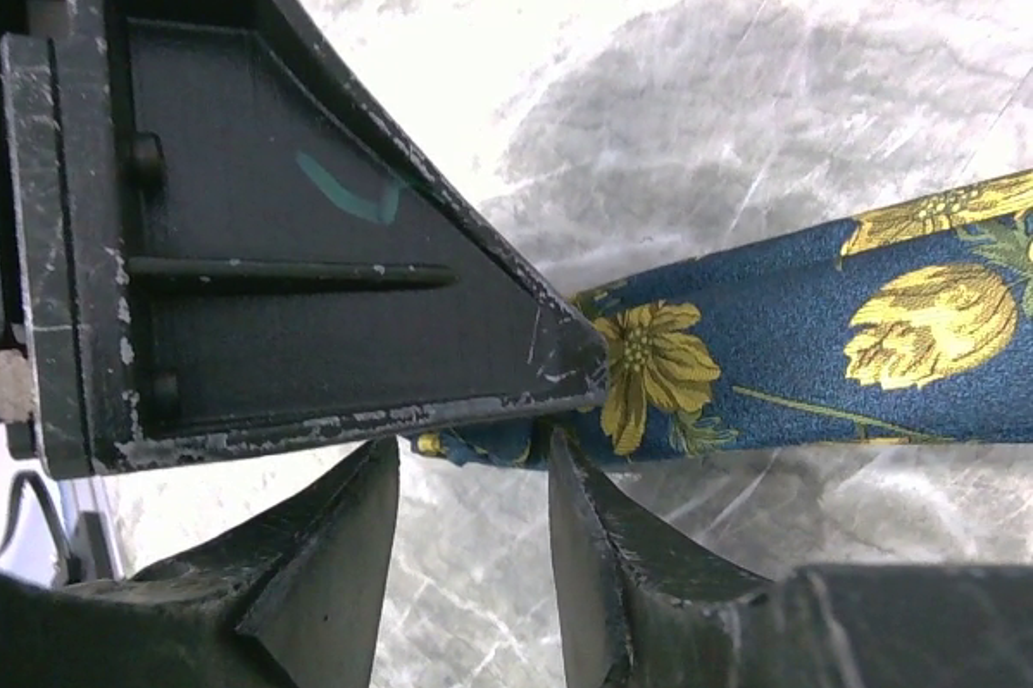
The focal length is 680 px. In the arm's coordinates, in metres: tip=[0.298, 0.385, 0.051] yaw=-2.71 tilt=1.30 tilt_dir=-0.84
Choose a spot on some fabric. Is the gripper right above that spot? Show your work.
Fabric: pixel (873, 328)
Going straight down, the gripper lands at: (471, 452)
Error right in the picture ≈ 0.076 m
Error up in the picture ≈ 0.015 m
Picture right, in the arm's axes = (cos(yaw), sin(yaw)) = (cos(-2.71), sin(-2.71)) = (-0.908, -0.418)
Picture up, in the arm's axes = (-sin(yaw), cos(yaw)) = (0.418, -0.908)
Move = error right × picture right + error up × picture up = 0.076 × (-0.908, -0.418) + 0.015 × (0.418, -0.908) = (-0.063, -0.045) m
Target = tip + move = (0.298, 0.385) + (-0.063, -0.045) = (0.235, 0.340) m
Distance to move = √((-0.063)² + (-0.045)²) = 0.077 m
Lined up (within 0.02 m)? 0.077 ≥ 0.02, so no
